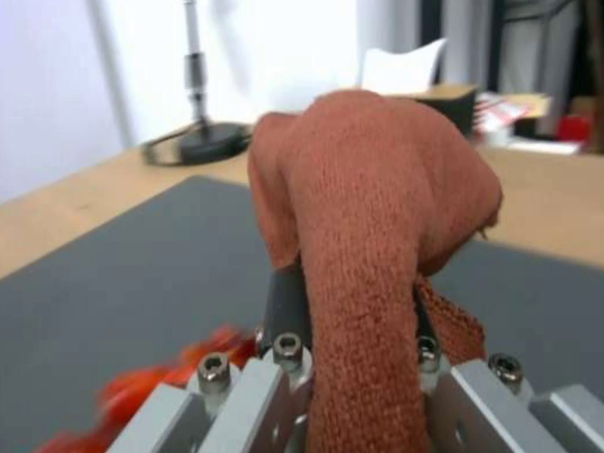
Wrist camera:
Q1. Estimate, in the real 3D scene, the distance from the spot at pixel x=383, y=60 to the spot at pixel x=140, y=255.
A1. Just about 45.3 cm.

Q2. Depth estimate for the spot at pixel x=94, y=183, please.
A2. It's roughly 76.6 cm from the lens.

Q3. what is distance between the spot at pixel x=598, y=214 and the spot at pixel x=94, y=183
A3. Approximately 82.7 cm.

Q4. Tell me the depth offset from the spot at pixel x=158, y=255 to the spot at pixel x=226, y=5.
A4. Around 41.0 cm deeper.

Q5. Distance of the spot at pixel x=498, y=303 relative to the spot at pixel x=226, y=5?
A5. It's about 78.2 cm.

